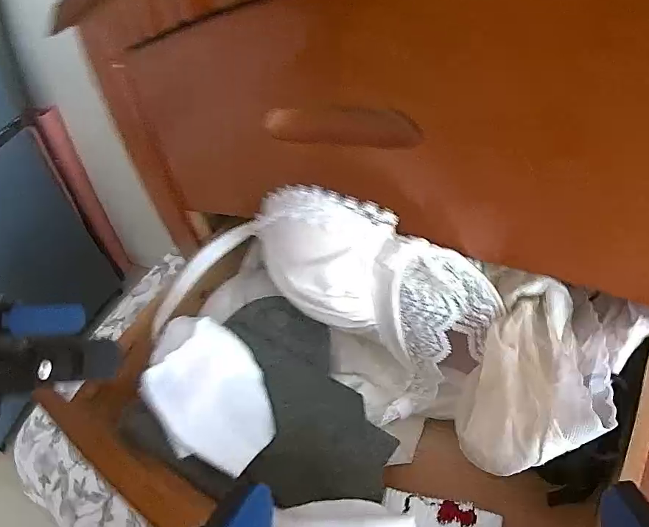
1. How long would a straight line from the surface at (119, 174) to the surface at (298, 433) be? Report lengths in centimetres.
roughly 140.6 centimeters
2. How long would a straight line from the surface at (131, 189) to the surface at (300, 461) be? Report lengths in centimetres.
roughly 139.6 centimeters
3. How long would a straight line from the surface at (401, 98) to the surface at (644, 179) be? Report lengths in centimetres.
roughly 10.7 centimeters
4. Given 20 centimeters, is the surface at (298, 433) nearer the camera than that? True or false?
false
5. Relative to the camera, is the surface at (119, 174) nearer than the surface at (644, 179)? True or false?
false
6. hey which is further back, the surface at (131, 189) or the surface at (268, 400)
It's the surface at (131, 189).
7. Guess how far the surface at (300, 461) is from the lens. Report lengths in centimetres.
Depth: 23.5 centimeters.
